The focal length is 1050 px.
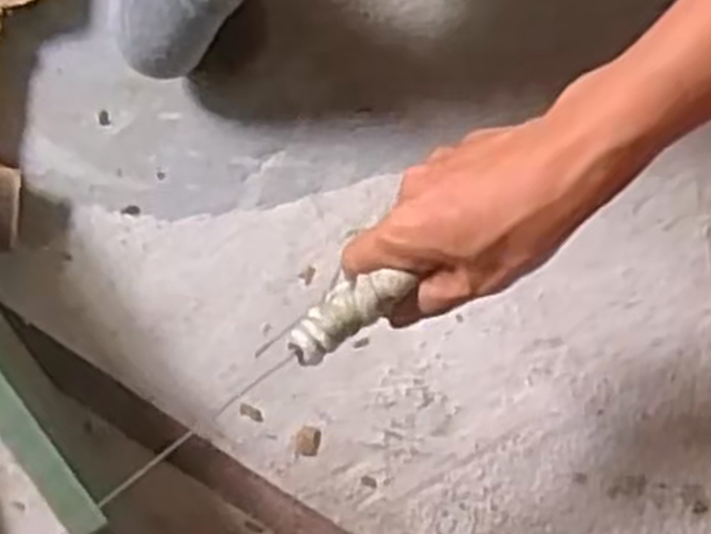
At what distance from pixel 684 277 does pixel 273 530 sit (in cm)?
26.9

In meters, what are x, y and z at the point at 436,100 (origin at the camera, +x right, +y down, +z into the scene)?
(0.048, -0.098, 0.618)

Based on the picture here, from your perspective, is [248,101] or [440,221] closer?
[440,221]

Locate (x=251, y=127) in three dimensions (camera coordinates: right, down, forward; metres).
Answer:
(-0.060, -0.081, 0.610)

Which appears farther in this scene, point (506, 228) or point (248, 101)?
point (248, 101)

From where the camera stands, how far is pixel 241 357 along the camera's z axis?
577mm

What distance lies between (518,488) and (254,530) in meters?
0.144

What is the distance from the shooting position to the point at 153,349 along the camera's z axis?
579 millimetres

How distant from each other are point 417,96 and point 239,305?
162 mm

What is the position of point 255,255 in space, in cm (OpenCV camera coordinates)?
(-5.7, -0.6, 59.2)

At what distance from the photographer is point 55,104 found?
0.612 metres

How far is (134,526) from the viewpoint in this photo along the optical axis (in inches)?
21.69

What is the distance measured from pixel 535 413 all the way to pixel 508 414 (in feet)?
0.050

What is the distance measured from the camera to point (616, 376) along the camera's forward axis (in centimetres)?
57.8

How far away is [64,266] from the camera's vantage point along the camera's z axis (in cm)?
59.1

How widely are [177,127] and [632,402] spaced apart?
0.989 ft

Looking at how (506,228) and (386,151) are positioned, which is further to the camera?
(386,151)

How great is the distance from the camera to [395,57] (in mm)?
623

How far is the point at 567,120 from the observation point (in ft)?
1.280

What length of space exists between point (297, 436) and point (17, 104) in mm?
259

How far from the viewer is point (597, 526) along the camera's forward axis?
0.562 meters
